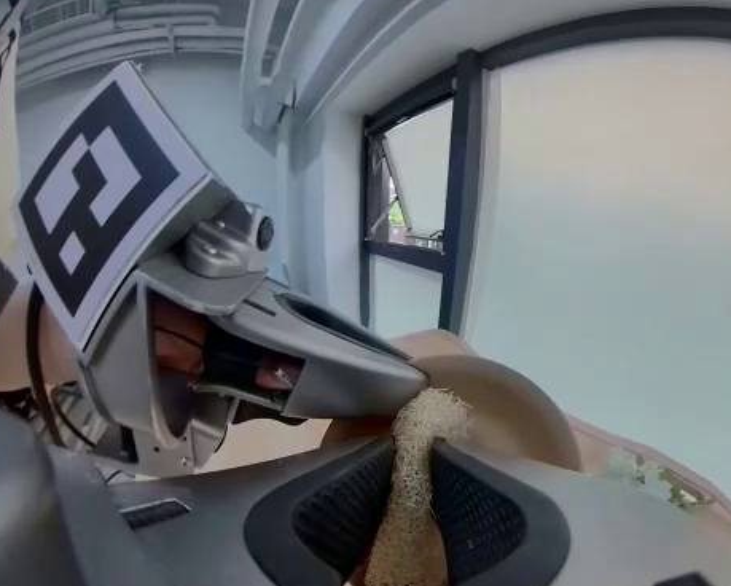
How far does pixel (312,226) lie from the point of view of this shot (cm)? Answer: 186.5
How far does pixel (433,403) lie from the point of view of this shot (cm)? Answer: 11.3
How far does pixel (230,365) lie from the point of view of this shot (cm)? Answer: 8.4
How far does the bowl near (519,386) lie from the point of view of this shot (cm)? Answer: 9.6
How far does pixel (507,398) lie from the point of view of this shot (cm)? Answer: 9.9
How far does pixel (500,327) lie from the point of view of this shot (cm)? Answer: 83.2
